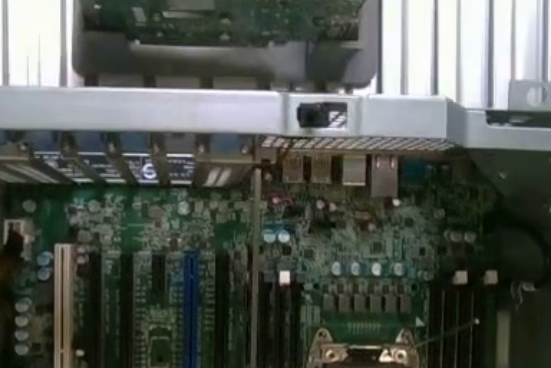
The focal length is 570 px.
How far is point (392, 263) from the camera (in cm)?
37.6
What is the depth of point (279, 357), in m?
0.374
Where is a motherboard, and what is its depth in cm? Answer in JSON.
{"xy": [138, 314], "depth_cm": 37.2}
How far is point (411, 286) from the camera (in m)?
0.377
